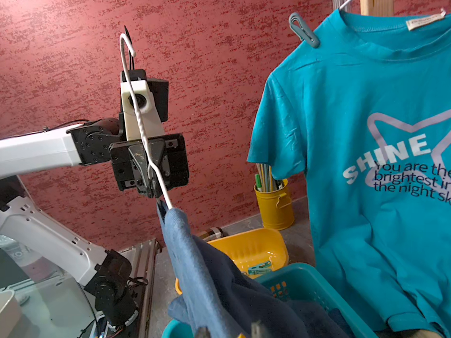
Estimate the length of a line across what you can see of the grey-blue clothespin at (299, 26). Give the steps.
Actual size: about 6.0 cm
Opposite edges: (290, 15), (316, 47)
Size in the image = sqrt((316 - 290)^2 + (47 - 15)^2) = 41 px
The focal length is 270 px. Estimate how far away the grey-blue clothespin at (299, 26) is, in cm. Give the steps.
Distance = focal length * actual size / size in the image = 270 * 6.0 / 41 = 39.5 cm
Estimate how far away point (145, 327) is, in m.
0.579
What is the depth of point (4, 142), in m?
0.436
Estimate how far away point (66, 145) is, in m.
0.428
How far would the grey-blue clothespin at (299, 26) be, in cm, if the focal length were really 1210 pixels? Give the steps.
Distance = focal length * actual size / size in the image = 1210 * 6.0 / 41 = 177.1 cm
